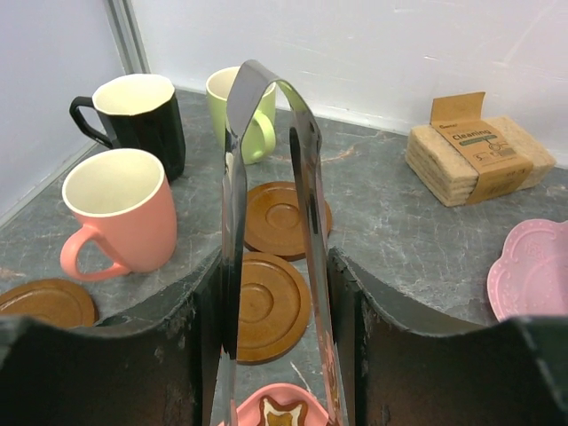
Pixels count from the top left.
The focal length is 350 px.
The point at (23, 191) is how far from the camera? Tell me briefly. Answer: Roughly 476 millimetres.
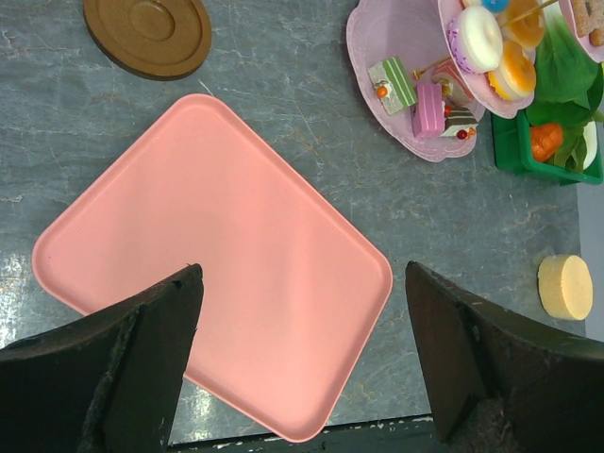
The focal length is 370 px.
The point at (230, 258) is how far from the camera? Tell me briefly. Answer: Roughly 354 millimetres.
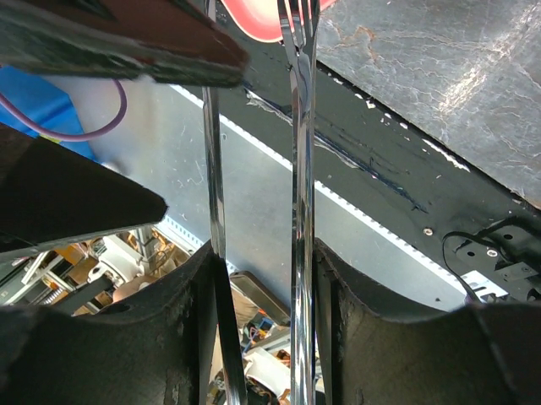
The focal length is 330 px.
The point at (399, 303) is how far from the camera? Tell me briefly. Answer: Roughly 75 millimetres.
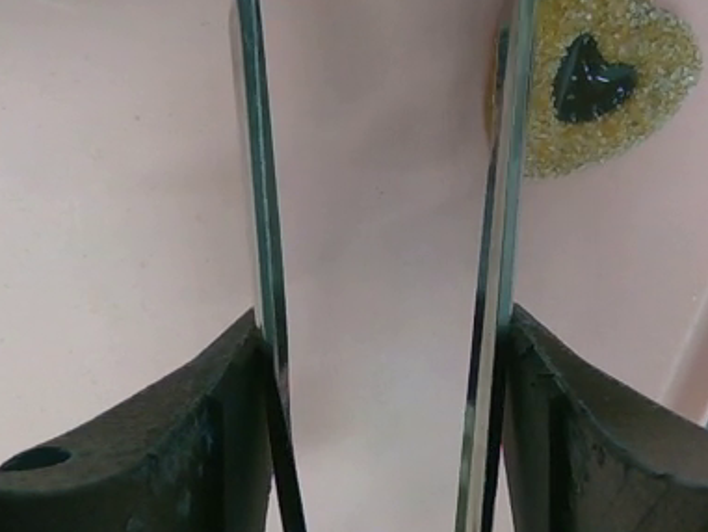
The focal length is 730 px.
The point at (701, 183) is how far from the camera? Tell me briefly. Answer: Roughly 187 millimetres.
